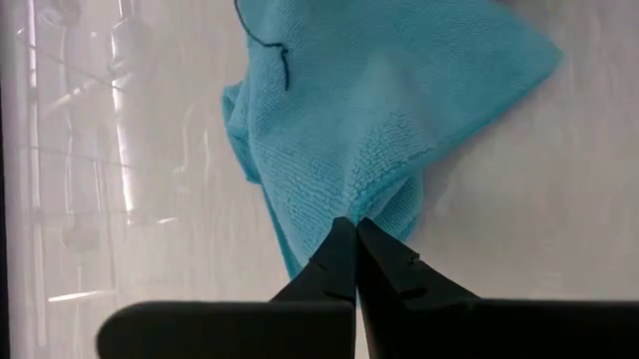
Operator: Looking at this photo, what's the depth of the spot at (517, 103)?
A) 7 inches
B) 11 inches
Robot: A
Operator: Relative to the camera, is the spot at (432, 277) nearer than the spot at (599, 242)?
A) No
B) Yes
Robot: B
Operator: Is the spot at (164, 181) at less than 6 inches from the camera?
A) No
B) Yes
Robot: A
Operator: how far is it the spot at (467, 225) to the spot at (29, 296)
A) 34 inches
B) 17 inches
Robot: B
